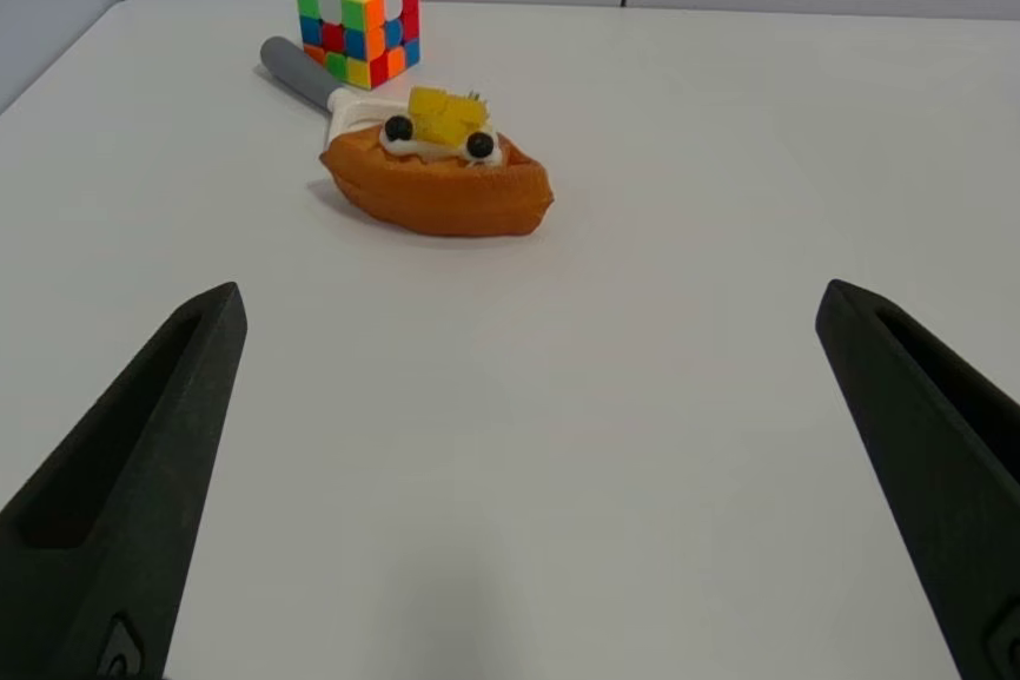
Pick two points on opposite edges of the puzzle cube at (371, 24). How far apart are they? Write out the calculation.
Real span ≈ 7.5 cm
Edges: (301, 26), (419, 24)
Span in the image = √((419 − 301)² + (26 − 24)²) = 118 px
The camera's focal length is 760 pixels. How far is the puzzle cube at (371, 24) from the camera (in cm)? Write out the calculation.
Distance from the camera = focal length × real span / span in the image = 760 × 7.5 / 118 = 48.3 cm
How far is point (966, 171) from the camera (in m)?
0.430
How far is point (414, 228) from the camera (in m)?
0.370
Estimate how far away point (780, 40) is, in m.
0.564
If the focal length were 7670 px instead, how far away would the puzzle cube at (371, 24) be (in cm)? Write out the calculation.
Distance from the camera = focal length × real span / span in the image = 7670 × 7.5 / 118 = 487.5 cm
